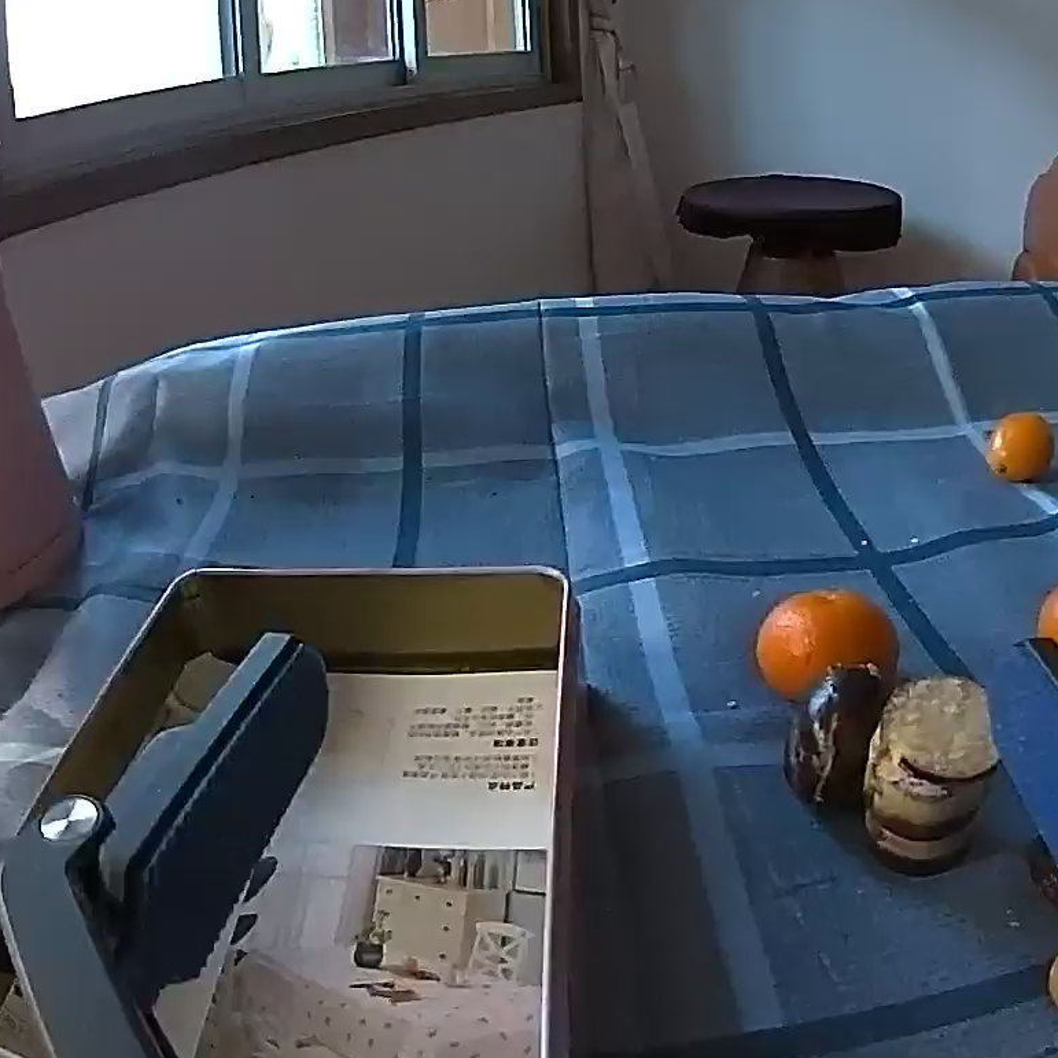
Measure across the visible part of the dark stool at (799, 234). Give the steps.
Physical size ≈ 56.8 cm
Edges: (687, 231), (898, 237)
Apparent size = √((898 − 687)² + (237 − 231)²) = 211 px
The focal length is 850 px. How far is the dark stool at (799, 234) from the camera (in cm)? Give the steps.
Depth = focal length × physical size / apparent size = 850 × 56.8 / 211 = 228.8 cm
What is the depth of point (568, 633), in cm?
24.6
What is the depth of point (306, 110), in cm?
148.4
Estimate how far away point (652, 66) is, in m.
2.633
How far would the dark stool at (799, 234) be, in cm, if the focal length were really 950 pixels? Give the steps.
Depth = focal length × physical size / apparent size = 950 × 56.8 / 211 = 255.7 cm
